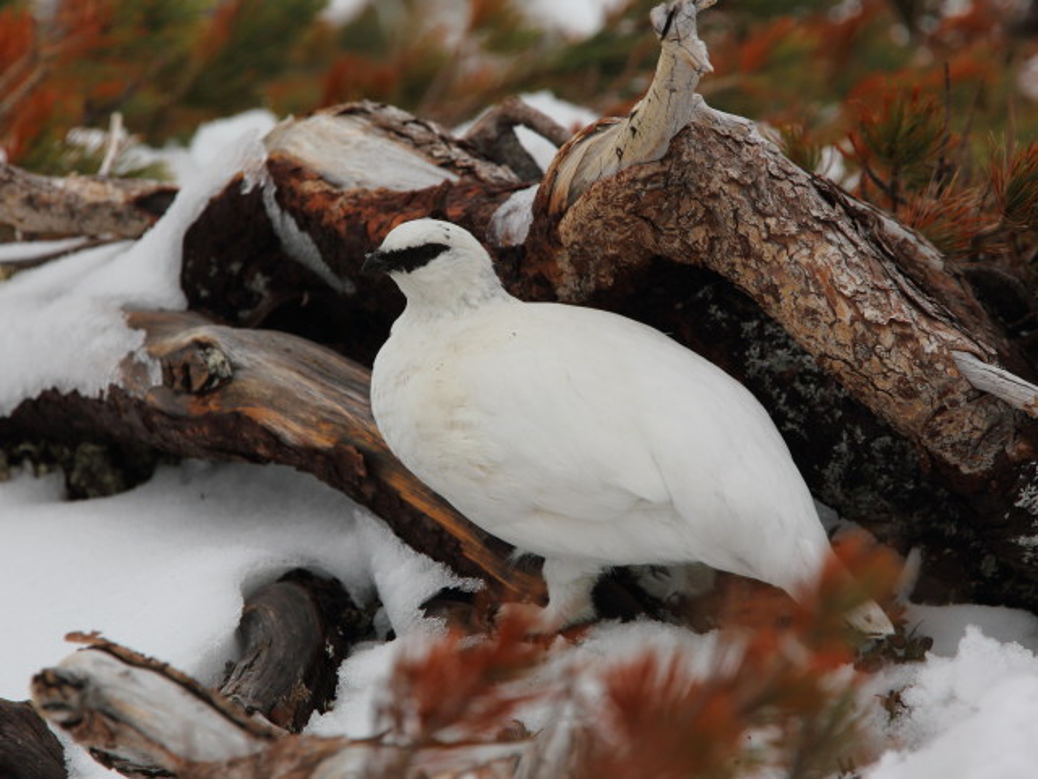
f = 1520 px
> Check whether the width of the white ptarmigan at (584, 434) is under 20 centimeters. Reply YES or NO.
YES
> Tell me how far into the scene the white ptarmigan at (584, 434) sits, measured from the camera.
Around 74.8 centimeters
